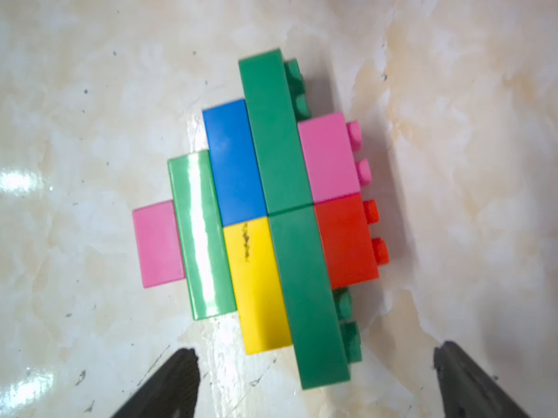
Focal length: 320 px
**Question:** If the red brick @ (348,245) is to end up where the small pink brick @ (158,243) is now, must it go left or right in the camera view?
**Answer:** left

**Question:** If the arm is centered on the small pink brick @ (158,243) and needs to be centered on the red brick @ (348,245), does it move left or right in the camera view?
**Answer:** right

